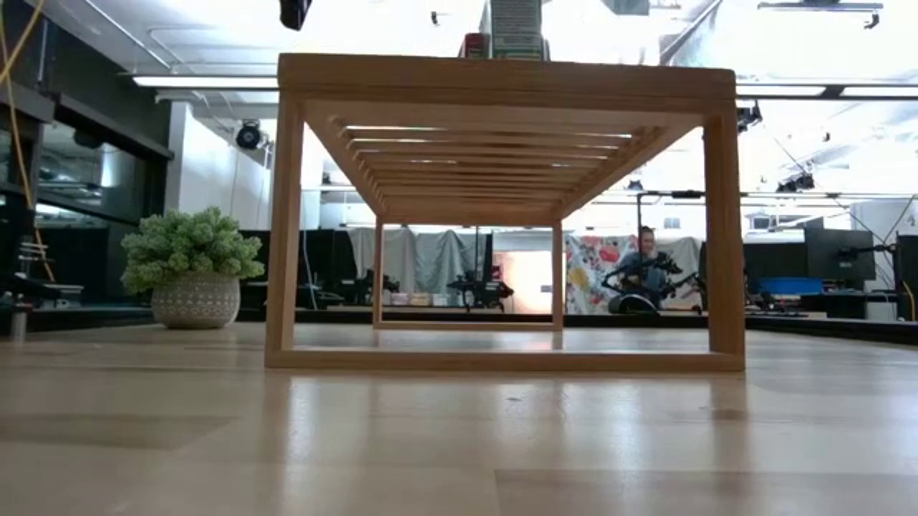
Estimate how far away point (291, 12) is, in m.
0.44
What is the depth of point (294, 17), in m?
0.44
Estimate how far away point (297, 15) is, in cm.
44.0
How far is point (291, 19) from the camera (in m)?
0.45
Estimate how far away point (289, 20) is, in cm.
44.7
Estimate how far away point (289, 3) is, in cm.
43.0
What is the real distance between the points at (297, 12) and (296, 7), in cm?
0.4
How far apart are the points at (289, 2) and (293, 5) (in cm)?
0.4
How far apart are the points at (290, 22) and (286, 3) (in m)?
0.02
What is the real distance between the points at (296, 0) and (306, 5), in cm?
3.9
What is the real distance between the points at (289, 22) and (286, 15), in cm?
0.8
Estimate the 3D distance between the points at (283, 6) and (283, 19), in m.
0.01
